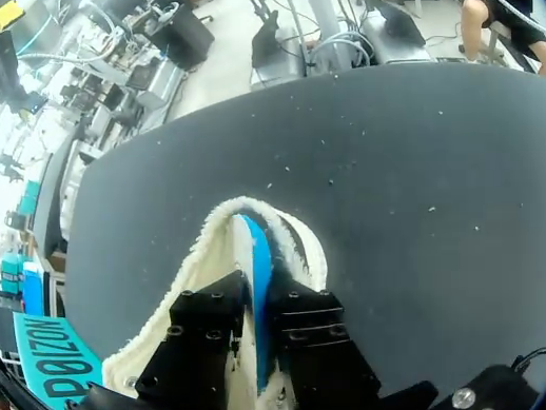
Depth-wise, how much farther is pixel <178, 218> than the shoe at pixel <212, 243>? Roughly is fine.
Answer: My estimate is 3 inches.
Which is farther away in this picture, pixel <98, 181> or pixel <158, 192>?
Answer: Pixel <98, 181>, I'd say.
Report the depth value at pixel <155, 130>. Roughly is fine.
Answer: It's 11 inches away.
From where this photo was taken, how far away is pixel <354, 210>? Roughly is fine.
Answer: Approximately 6 inches.
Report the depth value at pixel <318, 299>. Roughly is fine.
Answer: Estimated at 3 inches.
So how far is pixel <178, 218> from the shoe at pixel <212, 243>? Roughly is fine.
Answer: approx 4 inches
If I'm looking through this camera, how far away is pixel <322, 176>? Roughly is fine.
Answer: That's 6 inches.
